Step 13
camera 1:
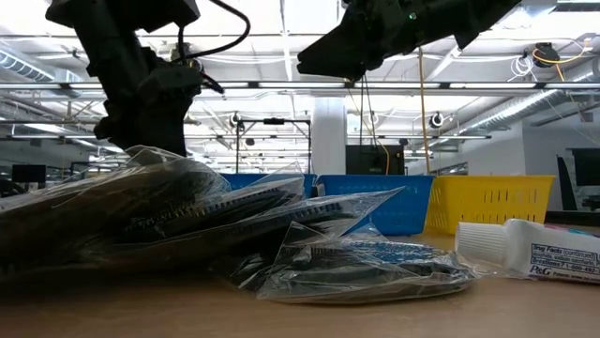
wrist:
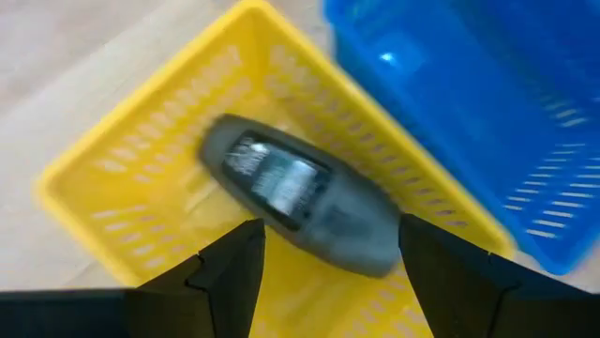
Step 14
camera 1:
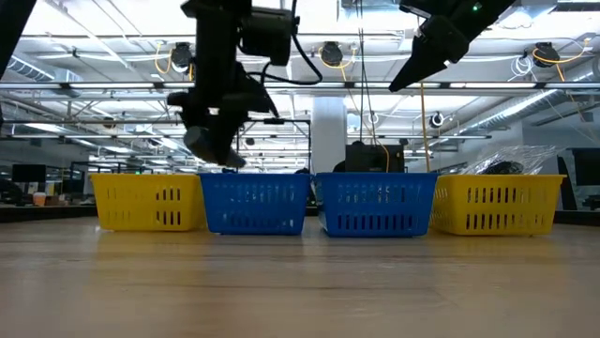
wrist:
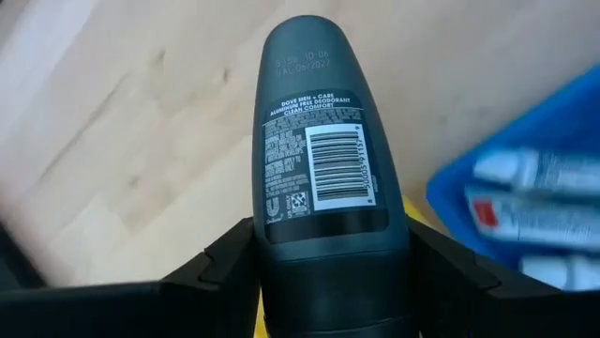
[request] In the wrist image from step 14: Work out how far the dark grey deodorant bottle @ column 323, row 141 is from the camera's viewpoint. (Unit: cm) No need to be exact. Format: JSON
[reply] {"estimate_cm": 8}
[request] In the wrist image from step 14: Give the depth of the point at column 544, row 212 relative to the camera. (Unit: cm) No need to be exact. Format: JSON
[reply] {"estimate_cm": 15}
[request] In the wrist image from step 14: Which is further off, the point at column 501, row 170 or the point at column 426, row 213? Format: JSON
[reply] {"estimate": "point at column 426, row 213"}
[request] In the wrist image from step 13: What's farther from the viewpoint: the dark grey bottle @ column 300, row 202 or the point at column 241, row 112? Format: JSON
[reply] {"estimate": "point at column 241, row 112"}
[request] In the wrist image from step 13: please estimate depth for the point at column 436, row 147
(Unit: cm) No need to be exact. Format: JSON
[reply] {"estimate_cm": 13}
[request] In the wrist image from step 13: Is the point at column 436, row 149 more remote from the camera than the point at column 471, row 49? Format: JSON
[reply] {"estimate": false}
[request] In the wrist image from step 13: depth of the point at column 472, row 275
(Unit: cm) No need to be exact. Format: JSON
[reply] {"estimate_cm": 7}
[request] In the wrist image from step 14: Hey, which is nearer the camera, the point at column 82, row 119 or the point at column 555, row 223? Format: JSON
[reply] {"estimate": "point at column 555, row 223"}
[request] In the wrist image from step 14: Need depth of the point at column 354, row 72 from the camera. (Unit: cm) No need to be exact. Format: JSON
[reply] {"estimate_cm": 9}
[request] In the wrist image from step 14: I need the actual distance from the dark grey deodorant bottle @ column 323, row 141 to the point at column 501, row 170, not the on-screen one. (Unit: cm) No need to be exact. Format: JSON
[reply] {"estimate_cm": 12}
